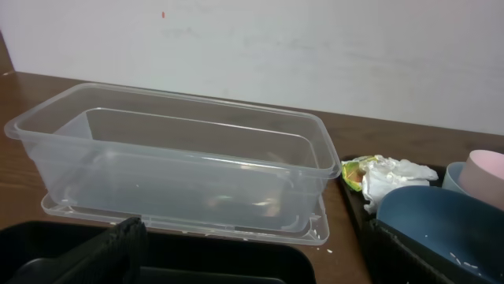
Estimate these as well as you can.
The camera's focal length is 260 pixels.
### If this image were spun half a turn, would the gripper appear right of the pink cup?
yes

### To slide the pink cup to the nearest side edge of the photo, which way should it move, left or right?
right

